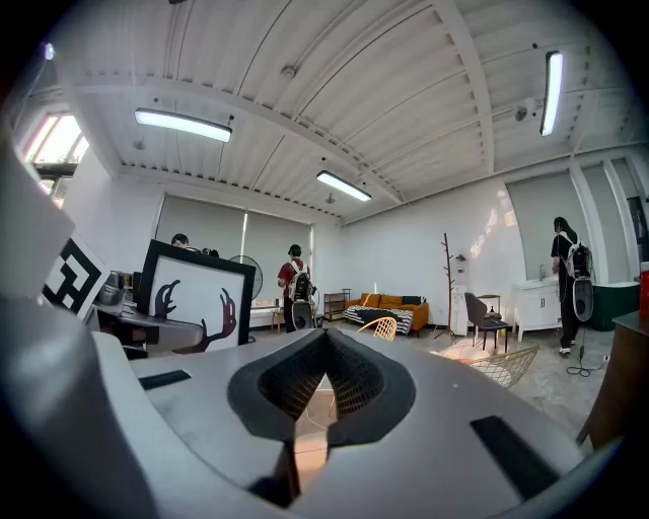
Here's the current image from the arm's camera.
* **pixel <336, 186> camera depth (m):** 2.39
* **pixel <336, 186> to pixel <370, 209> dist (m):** 1.82
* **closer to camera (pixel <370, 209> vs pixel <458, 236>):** pixel <458, 236>
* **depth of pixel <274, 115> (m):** 1.36
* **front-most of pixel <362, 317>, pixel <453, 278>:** pixel <453, 278>
